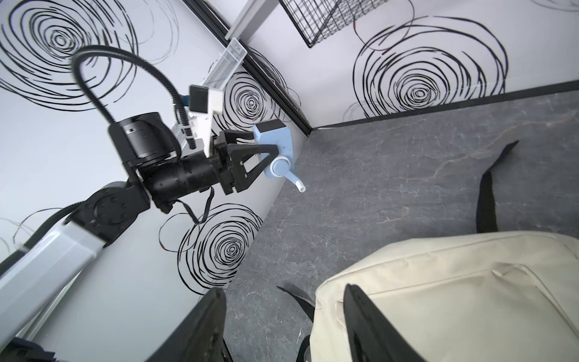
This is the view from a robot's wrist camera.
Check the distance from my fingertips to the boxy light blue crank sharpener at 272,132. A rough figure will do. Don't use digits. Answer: two hundred forty-eight millimetres
